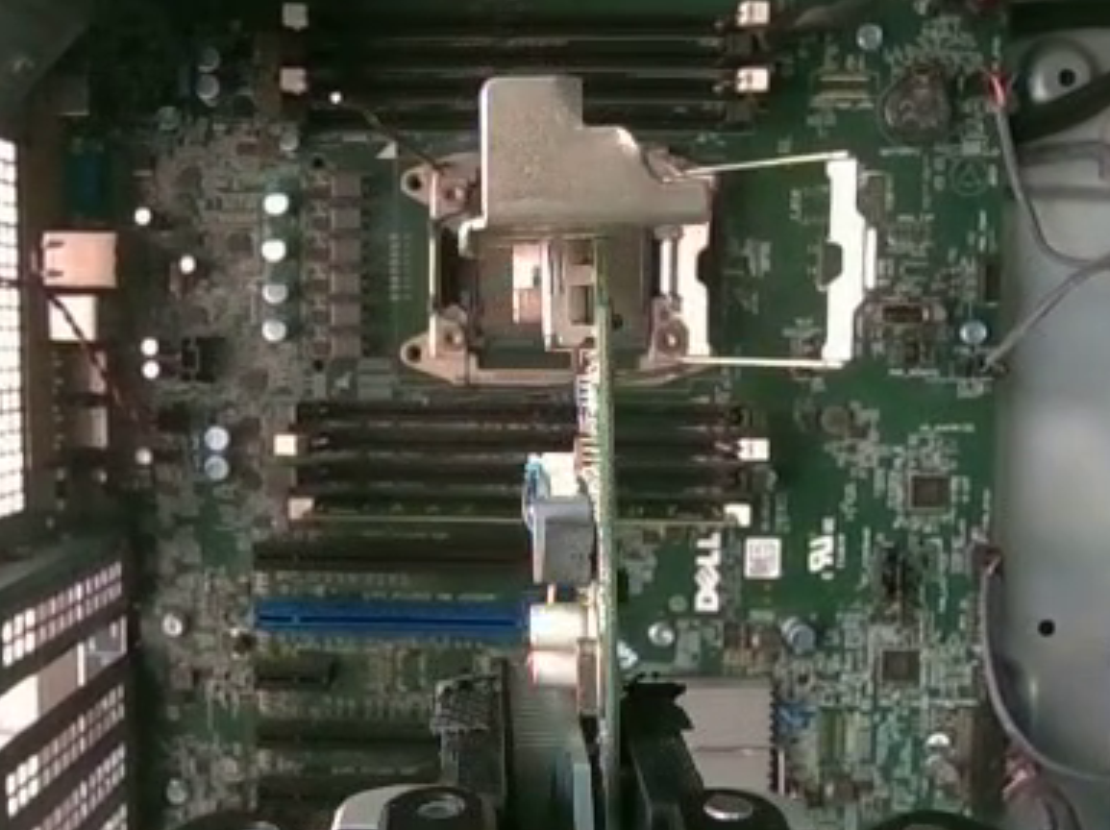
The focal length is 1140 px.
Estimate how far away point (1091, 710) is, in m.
0.39
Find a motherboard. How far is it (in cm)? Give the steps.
Location: (330, 165)
Edges: (132, 411), (991, 416)
Apparent size = √((991 − 132)² + (416 − 411)²) = 859 px
True size ≈ 28.1 cm
Depth = focal length × true size / apparent size = 1140 × 28.1 / 859 = 37.3 cm
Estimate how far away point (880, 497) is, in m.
0.37
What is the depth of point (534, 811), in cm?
12.8
